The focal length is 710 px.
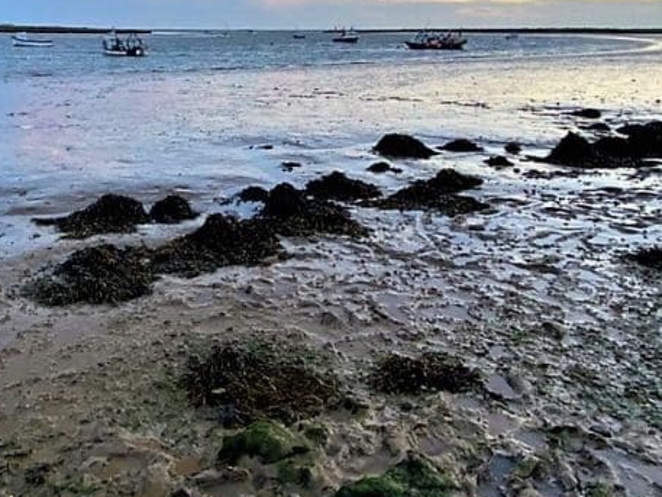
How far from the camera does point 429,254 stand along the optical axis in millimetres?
12178

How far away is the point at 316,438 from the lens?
6.46 meters

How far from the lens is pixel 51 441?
6.25m

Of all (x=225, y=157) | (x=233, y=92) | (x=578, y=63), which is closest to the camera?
(x=225, y=157)

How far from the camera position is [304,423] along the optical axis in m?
6.72

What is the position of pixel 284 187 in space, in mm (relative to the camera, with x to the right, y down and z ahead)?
(-1008, -1297, 14941)

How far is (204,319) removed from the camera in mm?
9191

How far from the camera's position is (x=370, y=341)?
8758 millimetres

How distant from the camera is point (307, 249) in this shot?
12.2 metres

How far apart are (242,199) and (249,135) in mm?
10589

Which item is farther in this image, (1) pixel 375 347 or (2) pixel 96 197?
(2) pixel 96 197

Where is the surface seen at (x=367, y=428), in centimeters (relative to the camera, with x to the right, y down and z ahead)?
(28, 159, 678)

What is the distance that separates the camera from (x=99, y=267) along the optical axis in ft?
34.1

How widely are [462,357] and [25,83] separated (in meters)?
45.8

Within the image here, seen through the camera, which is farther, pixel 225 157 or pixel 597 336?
pixel 225 157

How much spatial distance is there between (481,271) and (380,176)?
25.1 feet

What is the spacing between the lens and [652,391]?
7.80m

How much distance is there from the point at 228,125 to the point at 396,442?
75.5 feet

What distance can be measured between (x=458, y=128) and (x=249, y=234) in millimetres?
17935

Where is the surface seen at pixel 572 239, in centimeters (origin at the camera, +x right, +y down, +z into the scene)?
(406, -22, 1321)

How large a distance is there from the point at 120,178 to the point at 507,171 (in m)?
10.0

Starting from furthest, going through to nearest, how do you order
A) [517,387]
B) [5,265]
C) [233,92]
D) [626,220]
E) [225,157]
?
[233,92], [225,157], [626,220], [5,265], [517,387]

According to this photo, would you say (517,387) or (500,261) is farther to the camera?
(500,261)
